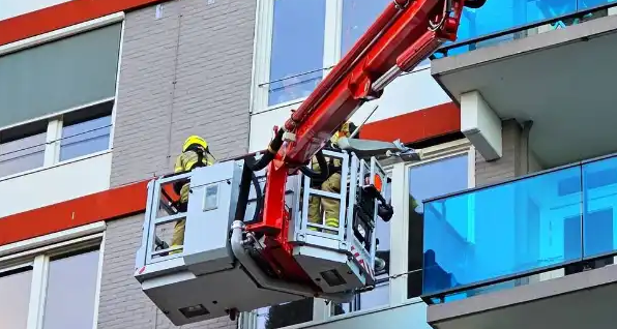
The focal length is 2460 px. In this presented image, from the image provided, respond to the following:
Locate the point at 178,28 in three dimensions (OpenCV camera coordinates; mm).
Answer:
(-1561, -1637, 29667)

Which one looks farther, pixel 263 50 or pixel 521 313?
pixel 263 50

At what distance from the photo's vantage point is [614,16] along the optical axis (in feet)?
83.0

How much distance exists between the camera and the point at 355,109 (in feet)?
84.9

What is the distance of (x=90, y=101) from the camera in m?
30.0

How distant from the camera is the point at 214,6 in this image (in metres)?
29.5

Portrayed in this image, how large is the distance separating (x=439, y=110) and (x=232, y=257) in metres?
3.03

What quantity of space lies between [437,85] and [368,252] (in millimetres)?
2509

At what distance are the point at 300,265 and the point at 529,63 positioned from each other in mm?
3199

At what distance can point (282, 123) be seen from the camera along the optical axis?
92.1ft

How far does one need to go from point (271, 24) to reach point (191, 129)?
1.64 metres

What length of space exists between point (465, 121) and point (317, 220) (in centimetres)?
188

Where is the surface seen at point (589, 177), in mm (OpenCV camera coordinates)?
(2815, 129, 24530)

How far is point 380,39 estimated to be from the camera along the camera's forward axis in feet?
82.9

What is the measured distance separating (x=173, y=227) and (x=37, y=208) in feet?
10.7

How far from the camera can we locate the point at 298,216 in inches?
1013

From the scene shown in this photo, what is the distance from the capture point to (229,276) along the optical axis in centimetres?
2604

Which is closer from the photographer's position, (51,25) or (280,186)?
(280,186)

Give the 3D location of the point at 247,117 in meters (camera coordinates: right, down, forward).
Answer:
(-0.70, -0.54, 28.43)

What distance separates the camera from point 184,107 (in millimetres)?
28928
